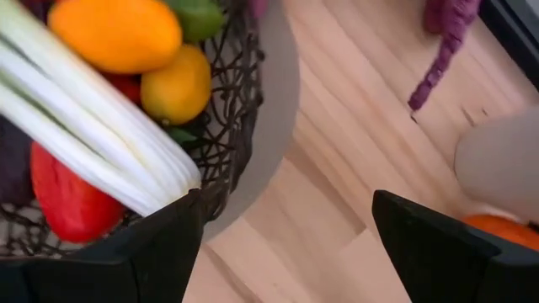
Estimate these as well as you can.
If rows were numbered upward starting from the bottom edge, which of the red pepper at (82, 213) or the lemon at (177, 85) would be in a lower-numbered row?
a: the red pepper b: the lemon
a
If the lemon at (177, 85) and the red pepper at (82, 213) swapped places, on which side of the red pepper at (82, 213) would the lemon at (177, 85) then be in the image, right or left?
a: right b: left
b
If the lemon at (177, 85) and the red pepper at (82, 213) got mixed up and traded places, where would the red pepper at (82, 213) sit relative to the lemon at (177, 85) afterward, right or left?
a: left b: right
b
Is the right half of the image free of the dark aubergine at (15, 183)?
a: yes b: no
a
